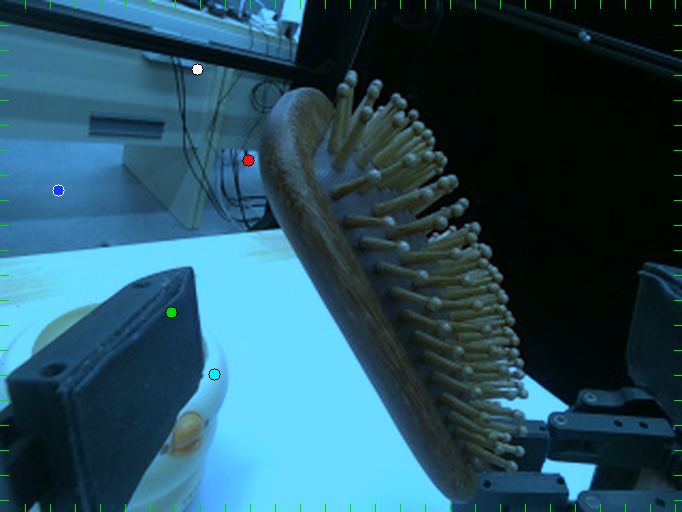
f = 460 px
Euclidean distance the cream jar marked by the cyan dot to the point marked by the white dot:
140.4 cm
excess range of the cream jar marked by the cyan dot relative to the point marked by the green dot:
15.4 cm
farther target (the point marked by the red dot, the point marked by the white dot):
The point marked by the red dot
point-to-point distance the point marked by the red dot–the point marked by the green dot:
179.8 cm
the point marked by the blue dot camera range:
169.4 cm
